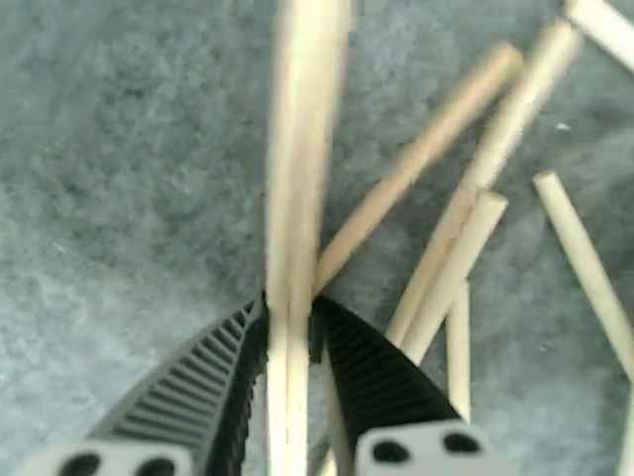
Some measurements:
Euclidean the wooden chopstick at (302, 149)–point (309, 216) (centimetres)	1.8
lens-to-wooden chopstick at (302, 149) distance (centimetres)	11.2
depth reading for point (329, 349) (centimetres)	10.3
lens-to-point (305, 238) distance (centimetres)	12.0
point (187, 111) distance to camera (centimetres)	10.6
